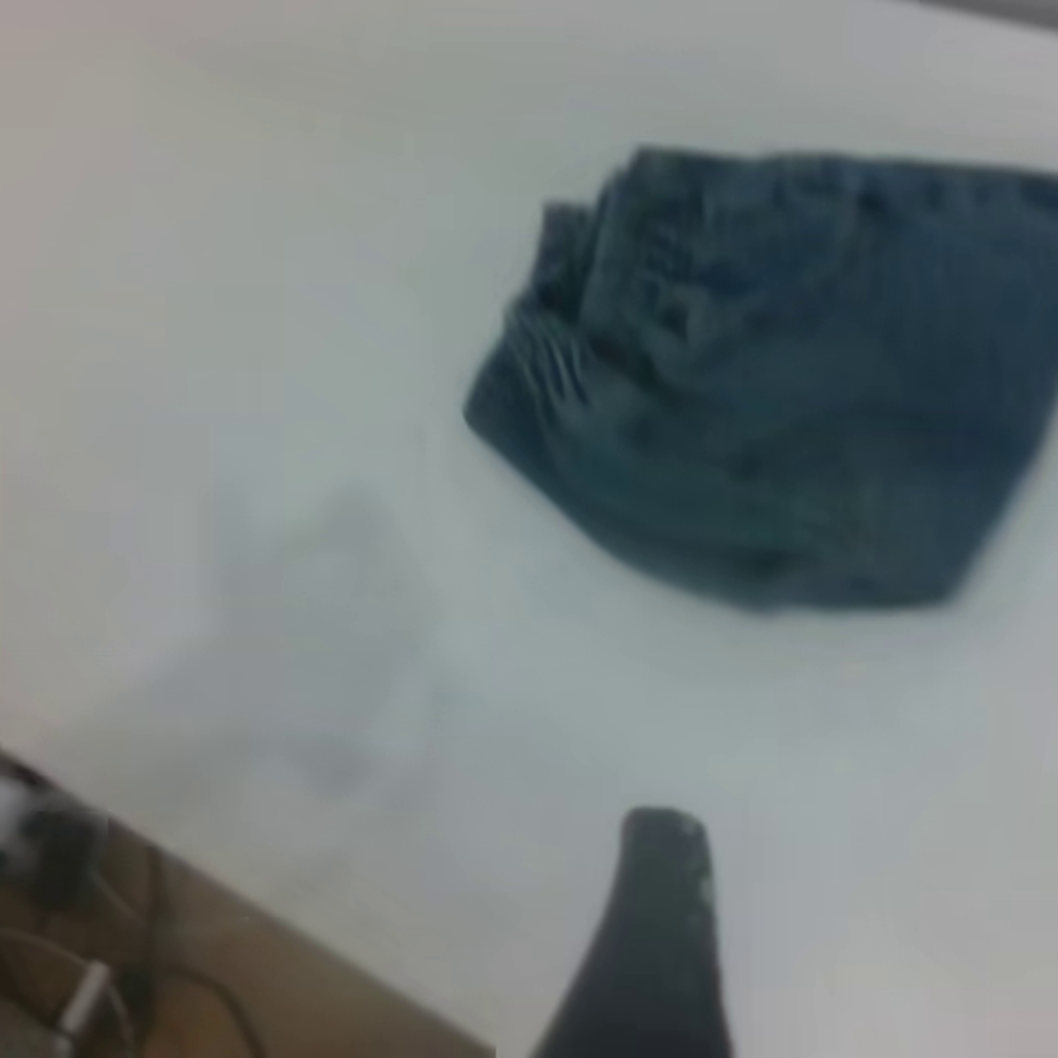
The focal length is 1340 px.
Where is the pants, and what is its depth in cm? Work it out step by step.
Location: (810, 375)
Endpoints: (542, 235), (1041, 441)
Apparent size = √((1041 - 542)² + (441 - 235)²) = 540 px
True size ≈ 26.0 cm
Distance from the camera = focal length × true size / apparent size = 1340 × 26.0 / 540 = 64.5 cm
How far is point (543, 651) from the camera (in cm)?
62.7
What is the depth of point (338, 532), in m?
0.68
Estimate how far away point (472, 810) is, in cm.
60.7
